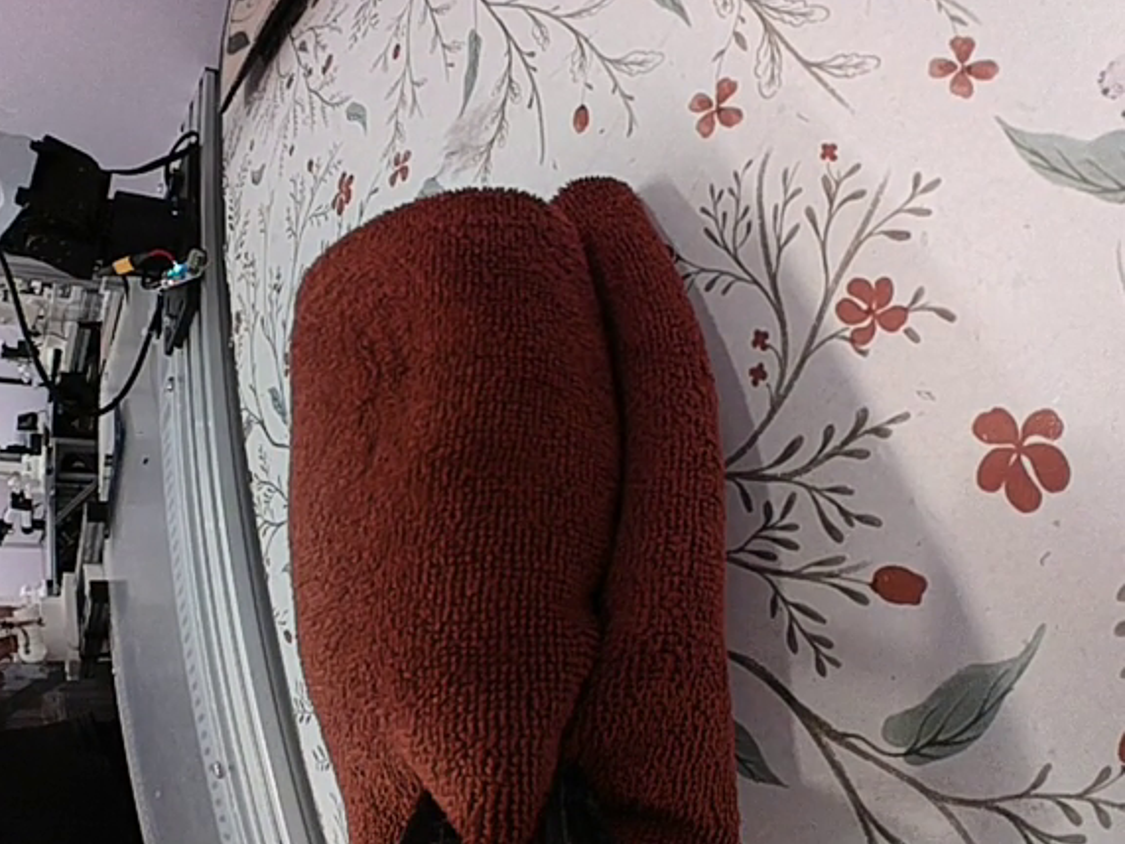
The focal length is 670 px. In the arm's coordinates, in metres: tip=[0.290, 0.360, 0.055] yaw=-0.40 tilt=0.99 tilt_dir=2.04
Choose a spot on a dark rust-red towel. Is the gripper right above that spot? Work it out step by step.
Dark rust-red towel: at (501, 628)
Where the gripper would land: (506, 800)
Gap right in the picture ~ 0.014 m
Gap up in the picture ~ 0.030 m
Picture right, in the arm's axes = (cos(yaw), sin(yaw)) = (cos(-0.40), sin(-0.40)) = (0.921, -0.389)
Picture up, in the arm's axes = (-sin(yaw), cos(yaw)) = (0.389, 0.921)
Move = gap right * picture right + gap up * picture up = 0.014 * (0.921, -0.389) + 0.030 * (0.389, 0.921) = (0.025, 0.022) m
Target = tip + move = (0.290, 0.360) + (0.025, 0.022) = (0.315, 0.382) m
Length of the move = sqrt(0.025**2 + 0.022**2) = 0.033 m
Lined up (within 0.02 m)? 0.033 >= 0.02, so no
